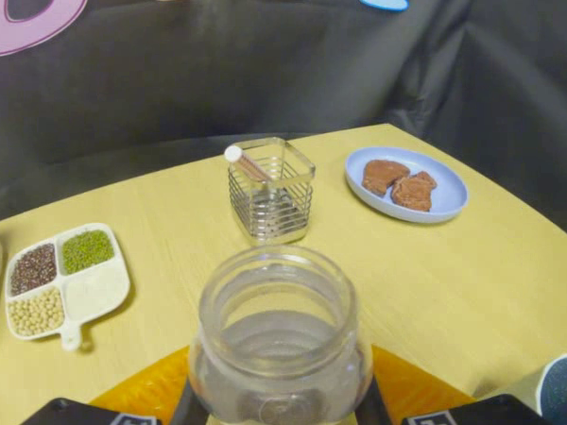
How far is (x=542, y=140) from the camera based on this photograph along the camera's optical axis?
2.389 ft

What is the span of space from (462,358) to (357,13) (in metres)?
0.771

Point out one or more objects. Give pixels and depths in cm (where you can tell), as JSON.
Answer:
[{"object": "orange coaster", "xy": [148, 390], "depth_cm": 8.8}, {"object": "table", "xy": [480, 291], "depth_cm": 30.3}, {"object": "cup", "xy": [564, 390]}, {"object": "clear bottle", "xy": [279, 343]}]

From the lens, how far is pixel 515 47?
68.5 cm

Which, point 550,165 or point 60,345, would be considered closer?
point 60,345

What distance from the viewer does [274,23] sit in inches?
19.70

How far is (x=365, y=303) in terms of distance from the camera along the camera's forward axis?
0.908ft

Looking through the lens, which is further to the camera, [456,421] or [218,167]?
[218,167]

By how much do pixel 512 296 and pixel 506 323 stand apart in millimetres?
56

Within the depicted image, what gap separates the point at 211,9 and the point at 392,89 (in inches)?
21.91

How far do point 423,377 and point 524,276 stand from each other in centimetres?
37.6

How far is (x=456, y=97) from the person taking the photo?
95.6 centimetres

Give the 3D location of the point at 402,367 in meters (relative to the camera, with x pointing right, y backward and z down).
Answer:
(0.048, -0.105, 0.072)

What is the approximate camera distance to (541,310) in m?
0.283

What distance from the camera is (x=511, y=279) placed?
0.326 meters

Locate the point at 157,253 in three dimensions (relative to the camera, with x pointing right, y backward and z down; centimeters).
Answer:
(-13.1, -30.2, 4.8)

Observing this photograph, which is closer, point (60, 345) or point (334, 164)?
point (60, 345)

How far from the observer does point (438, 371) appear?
215 mm
